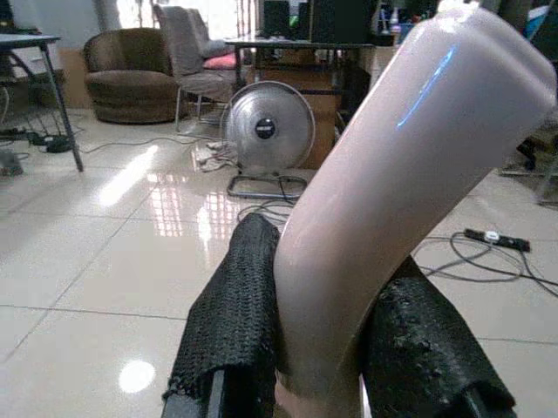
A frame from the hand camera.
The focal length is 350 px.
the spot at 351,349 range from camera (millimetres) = 69
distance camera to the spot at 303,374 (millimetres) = 74
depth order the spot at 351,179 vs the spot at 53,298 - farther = spot at 53,298
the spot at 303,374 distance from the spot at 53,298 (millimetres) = 1174
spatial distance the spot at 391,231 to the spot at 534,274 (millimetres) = 1394
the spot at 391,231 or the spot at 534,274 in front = spot at 391,231
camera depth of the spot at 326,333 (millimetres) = 68
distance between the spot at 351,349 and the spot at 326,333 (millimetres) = 6
